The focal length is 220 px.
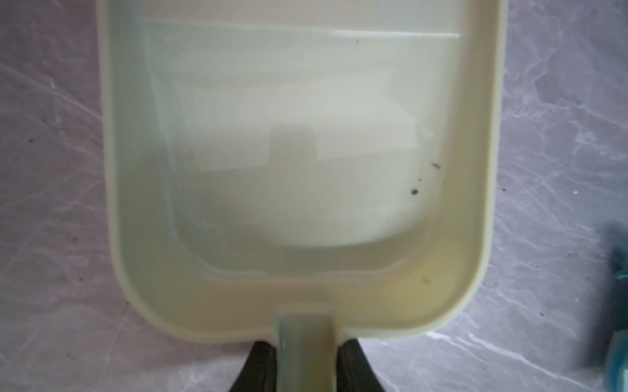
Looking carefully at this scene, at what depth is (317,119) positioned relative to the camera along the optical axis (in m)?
0.088

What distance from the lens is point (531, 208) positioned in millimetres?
103

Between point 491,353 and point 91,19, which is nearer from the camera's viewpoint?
point 91,19

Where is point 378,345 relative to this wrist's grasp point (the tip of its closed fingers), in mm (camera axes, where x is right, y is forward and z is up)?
(35, 10, -17)

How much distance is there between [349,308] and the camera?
0.085m

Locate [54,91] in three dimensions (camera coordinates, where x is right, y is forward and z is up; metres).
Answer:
(-0.093, 0.081, 0.035)

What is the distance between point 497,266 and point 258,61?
137 mm

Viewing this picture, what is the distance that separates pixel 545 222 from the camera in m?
0.105

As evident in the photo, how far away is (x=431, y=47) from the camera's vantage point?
90 mm

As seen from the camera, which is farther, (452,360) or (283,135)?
(452,360)

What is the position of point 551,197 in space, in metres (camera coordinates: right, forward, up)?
(0.116, 0.104, -0.002)

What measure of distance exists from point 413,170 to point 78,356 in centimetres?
16.0

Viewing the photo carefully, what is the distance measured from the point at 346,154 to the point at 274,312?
6.4cm

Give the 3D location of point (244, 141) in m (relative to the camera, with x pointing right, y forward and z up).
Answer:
(-0.025, 0.088, 0.019)

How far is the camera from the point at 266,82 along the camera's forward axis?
0.277 feet

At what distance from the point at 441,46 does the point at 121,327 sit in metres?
0.173

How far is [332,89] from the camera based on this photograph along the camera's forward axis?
0.281 ft

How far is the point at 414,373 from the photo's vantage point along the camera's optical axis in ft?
0.352

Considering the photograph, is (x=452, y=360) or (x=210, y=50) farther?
(x=452, y=360)

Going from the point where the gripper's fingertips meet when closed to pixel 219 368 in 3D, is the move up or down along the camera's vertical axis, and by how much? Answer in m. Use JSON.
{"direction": "down", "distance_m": 0.023}

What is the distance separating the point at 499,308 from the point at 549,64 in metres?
0.107

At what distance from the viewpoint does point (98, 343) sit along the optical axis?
0.303 feet

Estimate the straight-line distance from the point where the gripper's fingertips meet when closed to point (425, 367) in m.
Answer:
0.068

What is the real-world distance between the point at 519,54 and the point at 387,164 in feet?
0.237

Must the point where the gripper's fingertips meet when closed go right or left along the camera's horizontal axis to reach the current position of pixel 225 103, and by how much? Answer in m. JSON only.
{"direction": "left", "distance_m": 0.030}
